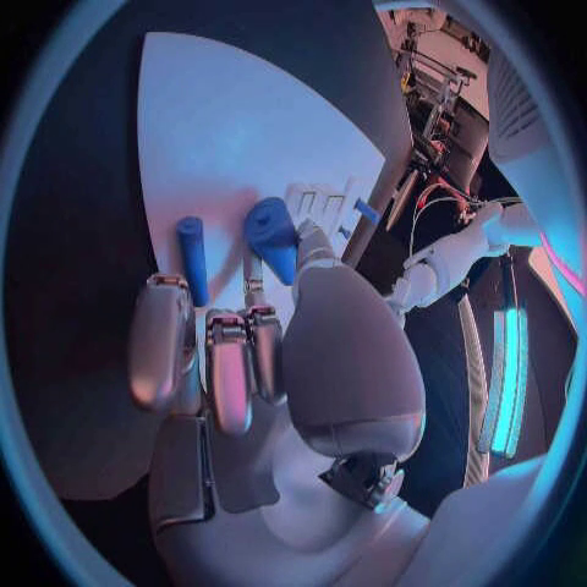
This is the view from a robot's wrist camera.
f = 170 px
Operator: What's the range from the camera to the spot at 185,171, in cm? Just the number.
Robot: 6.6
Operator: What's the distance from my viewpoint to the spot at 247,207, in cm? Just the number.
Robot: 11.1
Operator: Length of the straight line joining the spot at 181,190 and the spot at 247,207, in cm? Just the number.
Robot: 5.0
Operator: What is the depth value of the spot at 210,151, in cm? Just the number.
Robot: 6.9
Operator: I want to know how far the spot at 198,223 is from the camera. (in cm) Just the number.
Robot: 7.8
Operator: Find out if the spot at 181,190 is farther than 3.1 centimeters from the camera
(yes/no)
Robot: yes
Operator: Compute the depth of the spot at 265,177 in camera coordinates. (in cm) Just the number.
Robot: 10.7
